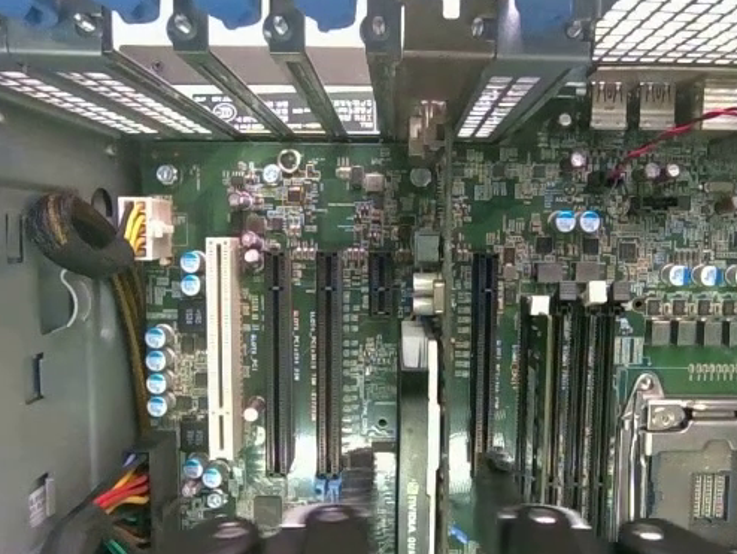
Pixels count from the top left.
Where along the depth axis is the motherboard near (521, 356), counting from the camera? 23.3 centimeters
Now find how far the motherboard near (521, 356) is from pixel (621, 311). 4.2 centimeters
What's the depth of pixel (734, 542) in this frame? 23.2 centimeters
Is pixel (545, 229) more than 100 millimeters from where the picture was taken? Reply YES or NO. YES
